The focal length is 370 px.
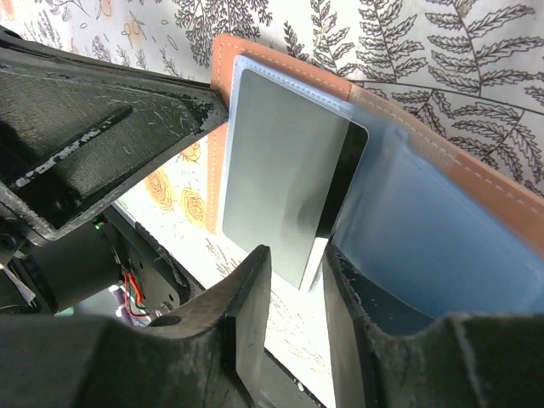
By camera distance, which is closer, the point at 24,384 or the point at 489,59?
the point at 24,384

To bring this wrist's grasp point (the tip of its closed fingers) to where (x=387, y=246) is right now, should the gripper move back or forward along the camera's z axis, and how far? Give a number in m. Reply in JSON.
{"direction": "back", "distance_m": 0.025}

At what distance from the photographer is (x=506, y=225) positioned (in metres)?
0.095

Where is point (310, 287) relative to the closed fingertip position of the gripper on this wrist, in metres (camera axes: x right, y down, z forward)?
(0.008, 0.019, 0.019)

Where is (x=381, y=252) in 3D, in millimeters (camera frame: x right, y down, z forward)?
(38, 17, 126)

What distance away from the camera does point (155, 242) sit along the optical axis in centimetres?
28.3

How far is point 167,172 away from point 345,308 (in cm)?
17.4

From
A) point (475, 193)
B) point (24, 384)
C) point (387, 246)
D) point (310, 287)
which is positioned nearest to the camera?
point (24, 384)

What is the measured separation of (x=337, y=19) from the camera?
11.6 cm

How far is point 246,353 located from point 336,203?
2.59 inches

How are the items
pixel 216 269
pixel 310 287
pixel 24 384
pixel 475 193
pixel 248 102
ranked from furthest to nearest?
1. pixel 216 269
2. pixel 310 287
3. pixel 248 102
4. pixel 475 193
5. pixel 24 384

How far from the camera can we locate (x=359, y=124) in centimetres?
11.6

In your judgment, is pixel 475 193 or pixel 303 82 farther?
pixel 303 82

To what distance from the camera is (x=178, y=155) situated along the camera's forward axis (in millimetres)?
215

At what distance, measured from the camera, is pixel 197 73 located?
0.576 ft

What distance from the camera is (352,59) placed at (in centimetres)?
11.7

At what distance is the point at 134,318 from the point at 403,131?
349 mm

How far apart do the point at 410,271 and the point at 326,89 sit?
67 millimetres

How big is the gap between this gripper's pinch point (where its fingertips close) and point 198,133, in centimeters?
6.4

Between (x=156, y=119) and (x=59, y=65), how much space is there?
0.116 feet

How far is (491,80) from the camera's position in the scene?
9.1 centimetres

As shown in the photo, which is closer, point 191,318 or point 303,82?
point 191,318

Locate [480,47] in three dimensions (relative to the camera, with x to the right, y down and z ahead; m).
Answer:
(0.054, -0.040, 0.091)

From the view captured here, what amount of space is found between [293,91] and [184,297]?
19.4 cm

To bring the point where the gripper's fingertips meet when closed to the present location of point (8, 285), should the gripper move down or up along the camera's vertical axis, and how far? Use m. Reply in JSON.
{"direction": "down", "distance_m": 0.034}

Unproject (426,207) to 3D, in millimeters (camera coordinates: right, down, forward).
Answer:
(47, 1, 109)

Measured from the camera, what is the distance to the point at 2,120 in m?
0.135
